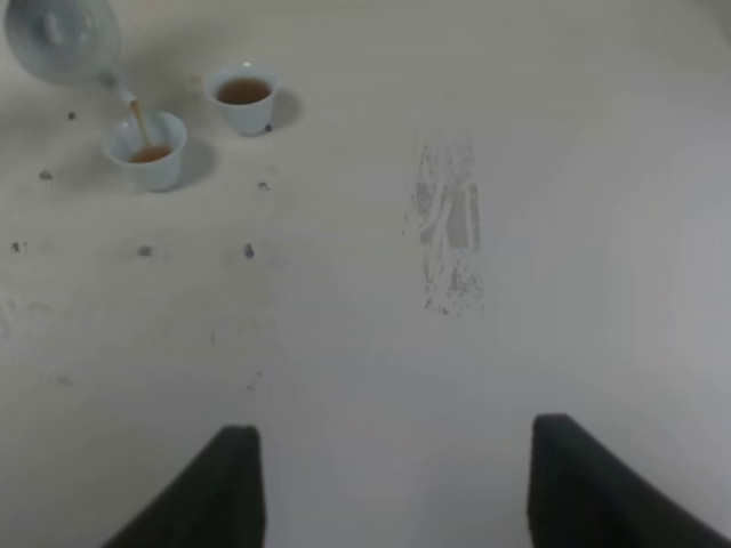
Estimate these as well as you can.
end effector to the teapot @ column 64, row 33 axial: 38.2 cm.
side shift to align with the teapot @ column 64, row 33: Left 19.8 cm.
